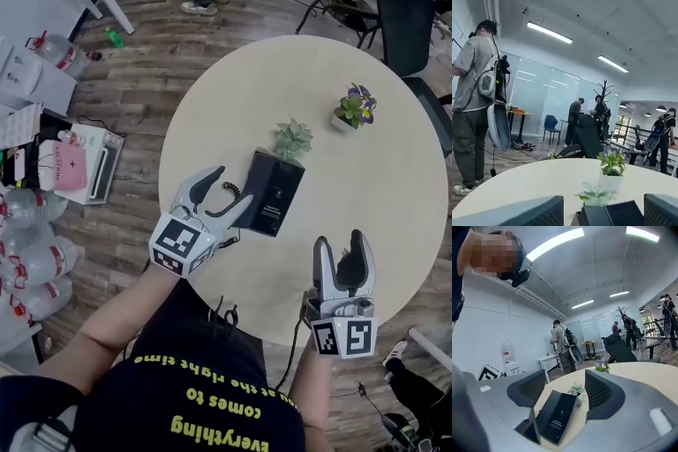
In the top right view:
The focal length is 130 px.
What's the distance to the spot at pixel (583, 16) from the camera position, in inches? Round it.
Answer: roughly 137 in
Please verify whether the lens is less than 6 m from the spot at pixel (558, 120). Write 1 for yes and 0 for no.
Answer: 1
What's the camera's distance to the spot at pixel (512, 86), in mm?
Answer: roughly 4240 mm
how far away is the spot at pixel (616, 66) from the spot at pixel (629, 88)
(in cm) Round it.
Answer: roughly 168 cm
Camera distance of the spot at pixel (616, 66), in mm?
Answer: roughly 4155 mm
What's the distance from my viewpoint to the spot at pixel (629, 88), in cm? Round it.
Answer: roughly 536 cm
